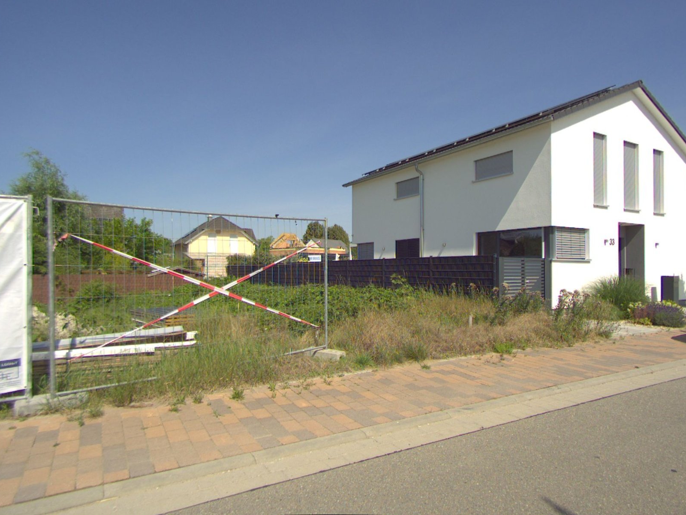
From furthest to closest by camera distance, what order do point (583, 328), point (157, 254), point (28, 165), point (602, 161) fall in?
point (157, 254) → point (28, 165) → point (602, 161) → point (583, 328)

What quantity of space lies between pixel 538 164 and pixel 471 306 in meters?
5.48

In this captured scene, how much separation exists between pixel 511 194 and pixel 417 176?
4690mm

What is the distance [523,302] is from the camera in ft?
29.4

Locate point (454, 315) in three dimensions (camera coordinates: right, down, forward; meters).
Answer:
(2.39, 1.19, 9.12)

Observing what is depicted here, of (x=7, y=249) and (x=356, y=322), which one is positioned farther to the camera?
(x=356, y=322)

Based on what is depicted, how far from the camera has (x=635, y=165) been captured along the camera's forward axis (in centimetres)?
1532

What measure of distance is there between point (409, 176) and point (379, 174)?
1.99m

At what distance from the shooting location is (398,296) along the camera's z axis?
10283 mm

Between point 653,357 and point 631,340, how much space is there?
5.29ft

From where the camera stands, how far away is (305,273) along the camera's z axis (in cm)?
2081

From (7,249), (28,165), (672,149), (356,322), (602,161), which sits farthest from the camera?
(28,165)

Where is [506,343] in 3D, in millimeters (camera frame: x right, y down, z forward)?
(2749, 1400, 7166)

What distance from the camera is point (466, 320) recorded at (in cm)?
857

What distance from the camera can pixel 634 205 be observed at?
15273mm

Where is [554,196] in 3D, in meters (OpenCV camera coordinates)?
(6.32, -1.76, 12.80)

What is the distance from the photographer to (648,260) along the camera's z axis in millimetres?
15757

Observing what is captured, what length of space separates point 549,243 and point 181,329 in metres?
10.9

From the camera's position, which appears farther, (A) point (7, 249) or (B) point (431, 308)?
(B) point (431, 308)

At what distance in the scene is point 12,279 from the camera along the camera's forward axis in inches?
148

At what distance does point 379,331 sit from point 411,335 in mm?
920

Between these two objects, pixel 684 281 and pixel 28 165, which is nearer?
pixel 684 281

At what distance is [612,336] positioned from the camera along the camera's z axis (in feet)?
27.3
